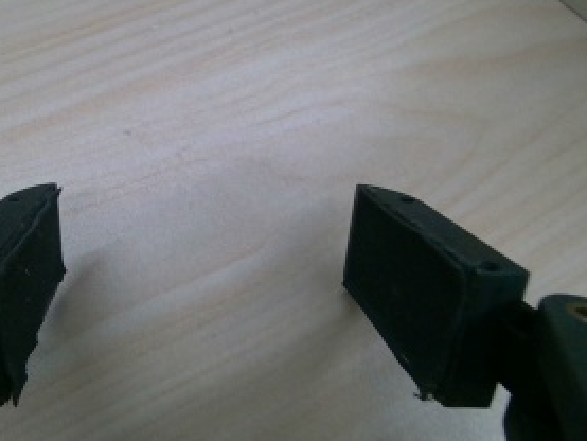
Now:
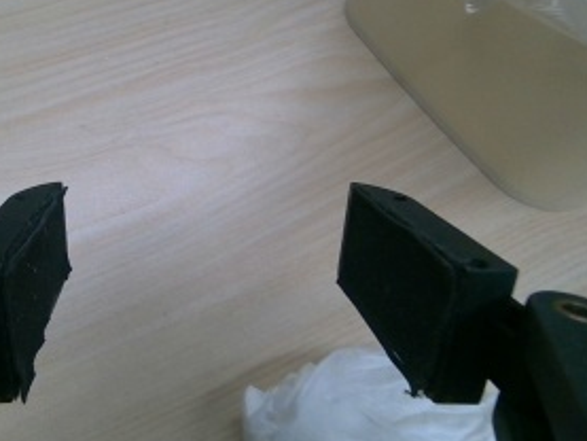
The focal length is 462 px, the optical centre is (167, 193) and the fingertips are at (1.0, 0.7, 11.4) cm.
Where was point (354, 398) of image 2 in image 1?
out of view
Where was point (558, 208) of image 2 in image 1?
out of view
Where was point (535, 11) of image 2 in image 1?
out of view
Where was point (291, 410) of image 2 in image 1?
out of view
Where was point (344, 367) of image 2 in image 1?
out of view
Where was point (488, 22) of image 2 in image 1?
out of view
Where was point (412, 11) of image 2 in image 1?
out of view
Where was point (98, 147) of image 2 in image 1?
[155, 164]
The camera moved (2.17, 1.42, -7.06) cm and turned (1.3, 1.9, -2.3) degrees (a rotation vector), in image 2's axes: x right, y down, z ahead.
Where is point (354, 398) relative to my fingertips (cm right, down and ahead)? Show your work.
Same point in image 1: out of view, so can't triangulate
Depth ≈ 13.3 cm
Right of the camera = (x - centre x) · depth / focal length = (354 - 167) · 13.3 / 462 = 5.4 cm
Down from the camera = (y - centre y) · depth / focal length = (398 - 193) · 13.3 / 462 = 5.9 cm
Offset = (right, down, depth) - fingertips = (5.4, 5.9, 13.3) - (1.0, 0.7, 11.4) = (4.4, 5.2, 1.9) cm
Between the fingers? no
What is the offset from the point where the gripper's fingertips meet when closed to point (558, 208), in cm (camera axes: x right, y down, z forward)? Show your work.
Same point in image 1: out of view, so can't triangulate
Depth ≈ 17.9 cm
Right of the camera ≈ 15.3 cm
Down from the camera ≈ 0.6 cm
Offset = (right, down, depth) - fingertips = (15.3, 0.6, 17.9) - (1.0, 0.7, 11.4) = (14.3, -0.1, 6.5) cm
Between the fingers? no
